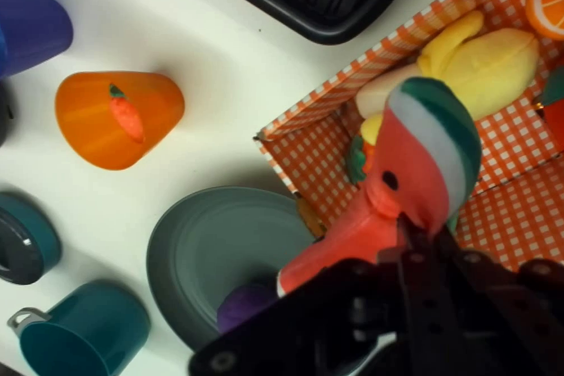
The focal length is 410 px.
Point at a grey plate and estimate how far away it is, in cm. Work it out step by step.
Position in the image: (229, 235)
Endpoints: (173, 205), (249, 282)
Span in the image = sqrt((249 - 173)**2 + (282 - 205)**2) = 108 px
Real span ~ 11.5 cm
Depth = focal length * real span / span in the image = 410 * 11.5 / 108 = 43.7 cm
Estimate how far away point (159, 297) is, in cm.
44.8
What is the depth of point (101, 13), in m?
0.360
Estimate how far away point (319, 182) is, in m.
0.298
